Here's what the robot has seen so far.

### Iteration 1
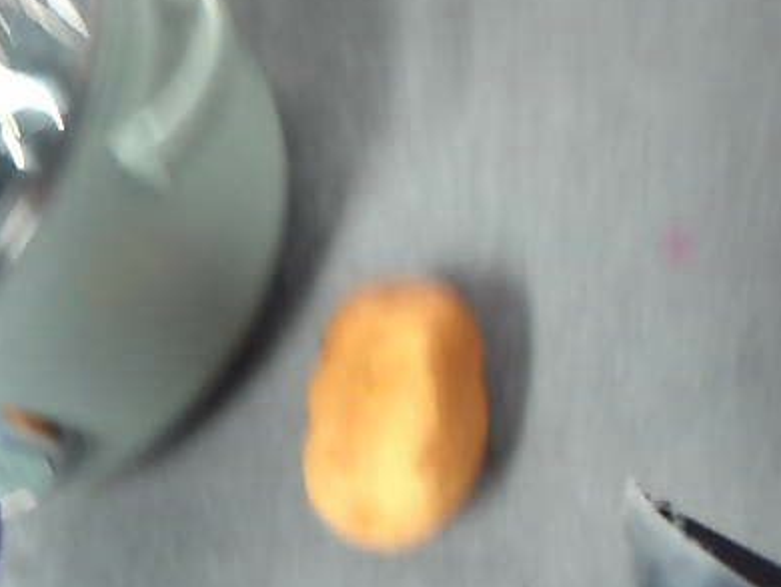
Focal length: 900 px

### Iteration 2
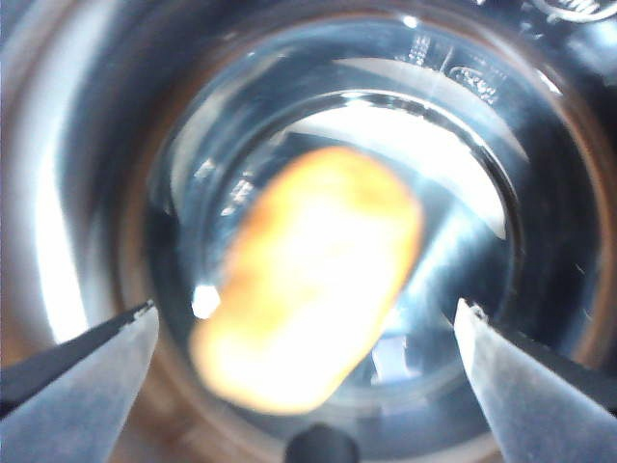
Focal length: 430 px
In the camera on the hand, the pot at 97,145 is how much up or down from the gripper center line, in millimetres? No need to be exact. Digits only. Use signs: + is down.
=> -44
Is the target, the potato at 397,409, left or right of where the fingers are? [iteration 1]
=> right
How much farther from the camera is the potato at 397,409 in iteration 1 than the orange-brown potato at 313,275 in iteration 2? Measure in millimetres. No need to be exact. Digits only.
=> 120
